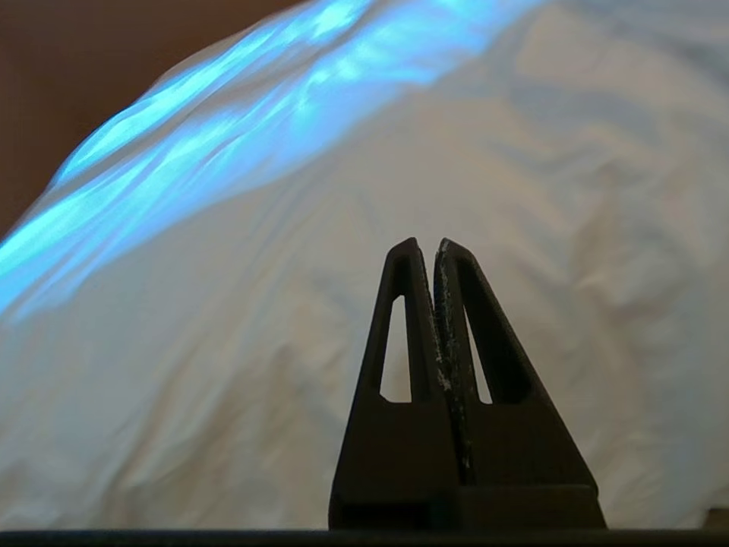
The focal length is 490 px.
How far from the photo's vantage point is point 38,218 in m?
0.93

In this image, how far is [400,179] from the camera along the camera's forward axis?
0.49 m

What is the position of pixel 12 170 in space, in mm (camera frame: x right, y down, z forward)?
(-1320, -387, 1921)

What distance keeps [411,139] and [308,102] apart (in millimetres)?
377

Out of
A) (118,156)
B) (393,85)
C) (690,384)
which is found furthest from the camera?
(118,156)

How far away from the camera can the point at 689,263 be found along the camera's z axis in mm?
351

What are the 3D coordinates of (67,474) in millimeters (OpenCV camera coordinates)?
(-277, 188, 473)

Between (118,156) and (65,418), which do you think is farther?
(118,156)

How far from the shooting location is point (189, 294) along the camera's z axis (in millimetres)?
533

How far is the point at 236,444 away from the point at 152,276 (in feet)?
0.82

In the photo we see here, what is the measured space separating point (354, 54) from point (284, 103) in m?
0.18

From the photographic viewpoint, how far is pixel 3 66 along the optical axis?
80.88 inches

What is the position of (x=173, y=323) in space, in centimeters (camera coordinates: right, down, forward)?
(-19.4, 5.1, 51.2)

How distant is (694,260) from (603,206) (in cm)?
7.9

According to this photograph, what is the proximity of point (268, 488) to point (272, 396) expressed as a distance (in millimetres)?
84

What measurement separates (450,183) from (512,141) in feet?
0.26

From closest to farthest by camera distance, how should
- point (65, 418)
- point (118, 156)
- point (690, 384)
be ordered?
1. point (690, 384)
2. point (65, 418)
3. point (118, 156)

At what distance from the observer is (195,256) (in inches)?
22.82

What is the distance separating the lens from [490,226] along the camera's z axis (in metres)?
0.41

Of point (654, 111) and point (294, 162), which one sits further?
point (294, 162)

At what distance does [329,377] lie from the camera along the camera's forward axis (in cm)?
42.3

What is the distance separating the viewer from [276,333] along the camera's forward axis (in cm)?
44.6

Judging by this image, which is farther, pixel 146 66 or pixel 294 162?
pixel 146 66
